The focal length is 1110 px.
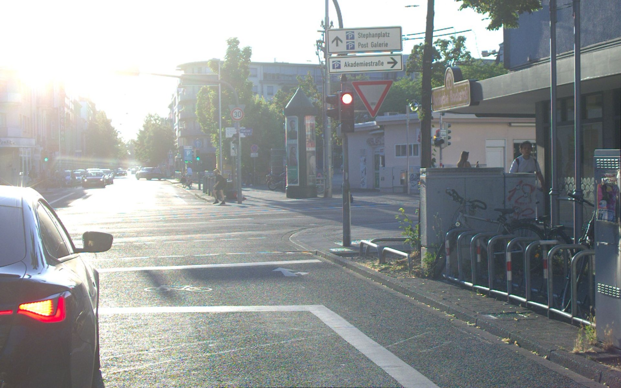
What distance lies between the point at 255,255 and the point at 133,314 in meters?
9.51

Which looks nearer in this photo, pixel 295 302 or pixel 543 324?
pixel 543 324

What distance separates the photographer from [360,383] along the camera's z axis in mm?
8179

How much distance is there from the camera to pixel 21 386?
4.63 m

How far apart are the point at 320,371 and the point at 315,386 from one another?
2.09 ft

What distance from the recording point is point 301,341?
10.2 meters

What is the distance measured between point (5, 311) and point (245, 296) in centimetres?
920

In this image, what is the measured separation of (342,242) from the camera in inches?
917

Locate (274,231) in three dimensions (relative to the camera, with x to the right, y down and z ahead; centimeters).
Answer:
(-84, 102, 2737)

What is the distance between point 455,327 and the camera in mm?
11169

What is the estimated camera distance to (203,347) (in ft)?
32.1

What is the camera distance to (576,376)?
28.2 ft

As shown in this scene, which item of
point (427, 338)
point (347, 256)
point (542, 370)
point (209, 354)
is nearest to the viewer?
point (542, 370)

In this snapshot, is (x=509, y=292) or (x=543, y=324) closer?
(x=543, y=324)

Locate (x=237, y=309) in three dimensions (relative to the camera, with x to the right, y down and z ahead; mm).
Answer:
(-801, 1335, 12453)

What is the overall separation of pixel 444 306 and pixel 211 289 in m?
3.47

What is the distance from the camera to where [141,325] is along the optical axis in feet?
36.8

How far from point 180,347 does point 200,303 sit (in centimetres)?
333

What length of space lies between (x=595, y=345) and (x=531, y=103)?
1577 centimetres

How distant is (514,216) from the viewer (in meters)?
15.2

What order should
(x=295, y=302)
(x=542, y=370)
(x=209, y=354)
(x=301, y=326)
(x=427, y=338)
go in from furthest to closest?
1. (x=295, y=302)
2. (x=301, y=326)
3. (x=427, y=338)
4. (x=209, y=354)
5. (x=542, y=370)

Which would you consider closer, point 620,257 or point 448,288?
point 620,257

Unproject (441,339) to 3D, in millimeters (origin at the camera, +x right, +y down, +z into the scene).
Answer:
(1253, 1396, 10411)
